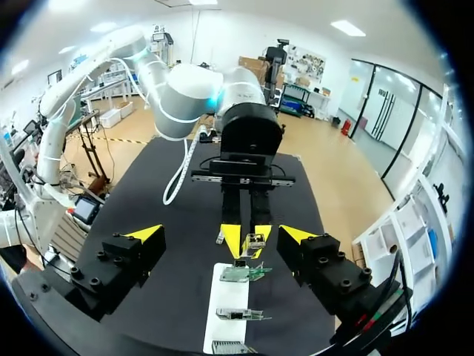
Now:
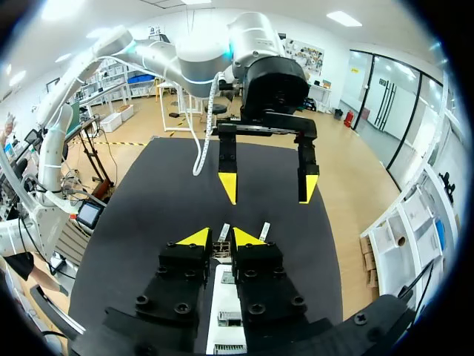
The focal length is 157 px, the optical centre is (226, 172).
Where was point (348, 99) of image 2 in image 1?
[346, 107]
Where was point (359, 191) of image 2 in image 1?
[353, 199]
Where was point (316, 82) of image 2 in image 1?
[316, 89]
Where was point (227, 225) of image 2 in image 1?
hidden
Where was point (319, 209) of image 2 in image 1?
[314, 215]
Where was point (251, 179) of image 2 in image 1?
hidden
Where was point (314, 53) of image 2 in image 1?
[315, 61]
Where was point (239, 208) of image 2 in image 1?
hidden
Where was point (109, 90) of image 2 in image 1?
[110, 85]
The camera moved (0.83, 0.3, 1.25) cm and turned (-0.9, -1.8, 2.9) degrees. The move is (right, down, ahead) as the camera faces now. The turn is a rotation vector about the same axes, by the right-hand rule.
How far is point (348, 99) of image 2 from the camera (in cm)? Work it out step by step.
Match in image 1: (346, 107)
Lens distortion: too large to triangulate
Depth by eye ~ 317.6 cm
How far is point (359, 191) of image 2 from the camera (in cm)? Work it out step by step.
Match in image 1: (353, 199)
Lens distortion: too large to triangulate
Depth by eye ~ 147.0 cm
